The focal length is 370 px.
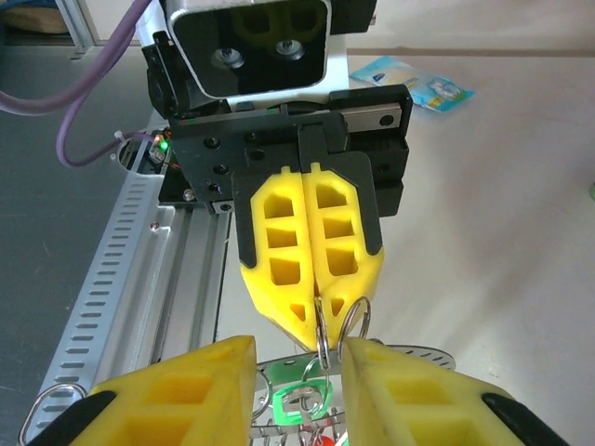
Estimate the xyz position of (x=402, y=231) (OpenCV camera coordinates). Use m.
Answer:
(0.113, 0.009, 0.387)

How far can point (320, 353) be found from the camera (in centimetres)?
11.5

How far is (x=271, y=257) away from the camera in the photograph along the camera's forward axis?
124 millimetres

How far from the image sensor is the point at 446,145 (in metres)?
0.482

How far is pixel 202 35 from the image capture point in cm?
10.2

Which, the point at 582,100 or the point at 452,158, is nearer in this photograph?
the point at 452,158

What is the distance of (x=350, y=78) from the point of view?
0.589 metres

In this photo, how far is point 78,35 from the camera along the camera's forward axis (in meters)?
0.633

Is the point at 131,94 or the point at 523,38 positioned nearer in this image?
the point at 131,94

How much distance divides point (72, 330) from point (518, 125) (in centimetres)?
59.0

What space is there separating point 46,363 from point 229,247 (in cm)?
18.0

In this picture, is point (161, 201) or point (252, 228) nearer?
point (252, 228)

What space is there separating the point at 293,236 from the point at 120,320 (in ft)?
0.849

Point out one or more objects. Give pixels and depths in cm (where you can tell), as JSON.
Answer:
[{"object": "green-tagged key", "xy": [299, 404], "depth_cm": 12.8}, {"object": "beaded keyring", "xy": [322, 346]}]

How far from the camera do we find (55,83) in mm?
569

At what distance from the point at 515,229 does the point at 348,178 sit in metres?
0.338

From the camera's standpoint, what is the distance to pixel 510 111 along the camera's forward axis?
1.753ft

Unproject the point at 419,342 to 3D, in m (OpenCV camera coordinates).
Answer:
(0.106, 0.102, 0.310)
